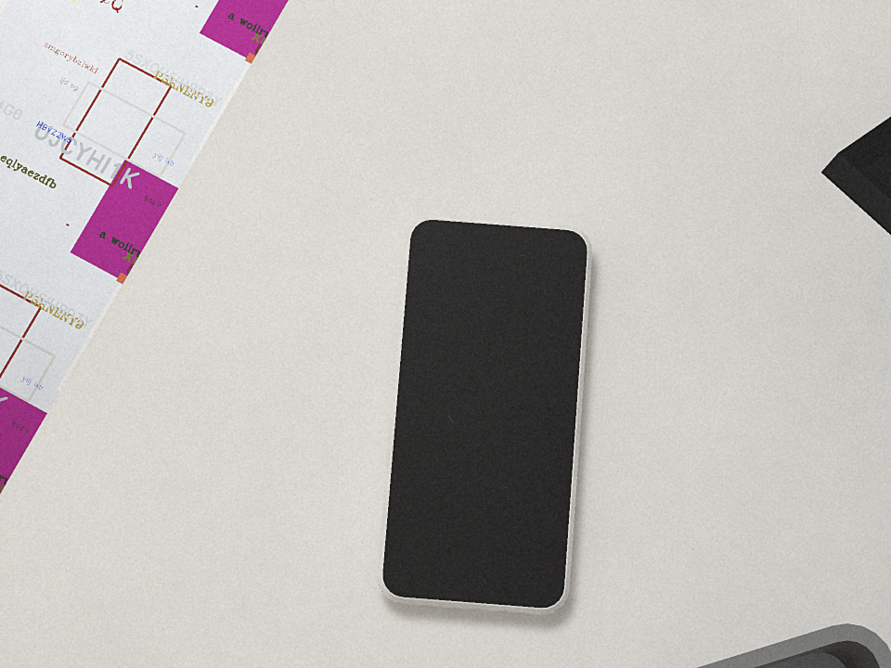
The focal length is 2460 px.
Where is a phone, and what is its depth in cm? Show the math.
Location: (485, 416)
Opposite edges: (471, 608), (501, 221)
Size in the image = √((501 − 471)² + (608 − 221)²) = 388 px
Physical size ≈ 14.5 cm
Distance = focal length × physical size ÷ size in the image = 2460 × 14.5 ÷ 388 = 91.9 cm
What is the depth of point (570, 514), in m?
0.90
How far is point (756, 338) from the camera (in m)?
0.92
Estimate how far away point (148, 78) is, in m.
1.63
